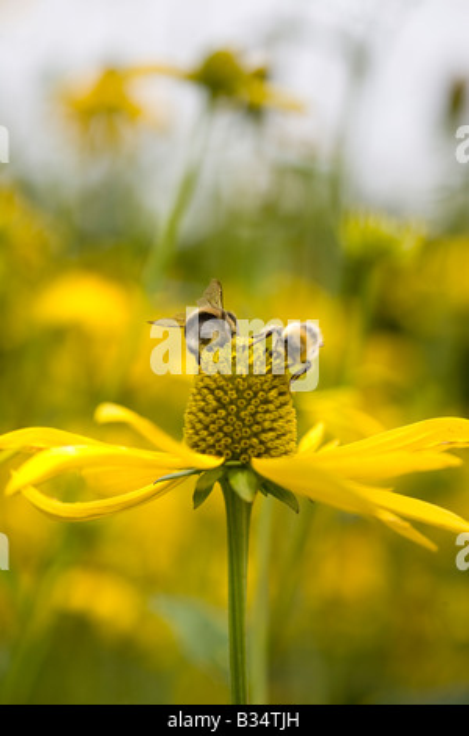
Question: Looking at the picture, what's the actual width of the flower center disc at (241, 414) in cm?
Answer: 2.5 centimeters.

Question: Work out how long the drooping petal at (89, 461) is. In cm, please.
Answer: 3.8 centimeters.

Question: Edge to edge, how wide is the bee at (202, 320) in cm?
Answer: 1.0 centimeters.

